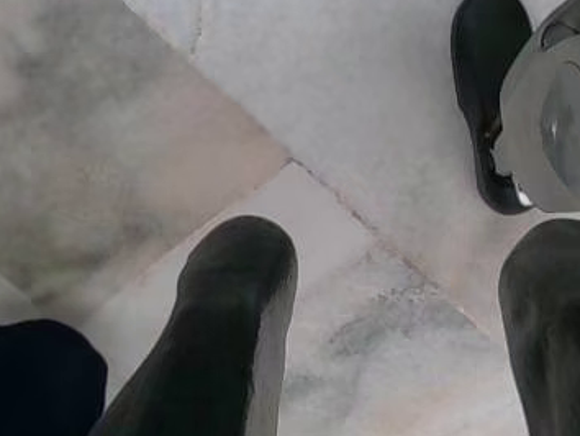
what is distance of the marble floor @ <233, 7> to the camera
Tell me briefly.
Somewhere near 55.0cm.

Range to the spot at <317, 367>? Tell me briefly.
It's roughly 63.8cm from the lens.

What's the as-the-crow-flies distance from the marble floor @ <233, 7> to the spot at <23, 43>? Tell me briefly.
~18.7cm

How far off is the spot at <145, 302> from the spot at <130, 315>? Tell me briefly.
About 2.1cm apart.

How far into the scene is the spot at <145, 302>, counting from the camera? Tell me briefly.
Maybe 63.7cm.

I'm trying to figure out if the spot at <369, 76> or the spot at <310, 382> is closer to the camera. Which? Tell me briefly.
The spot at <369, 76> is in front.

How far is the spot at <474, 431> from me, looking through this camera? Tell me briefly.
63.2cm.

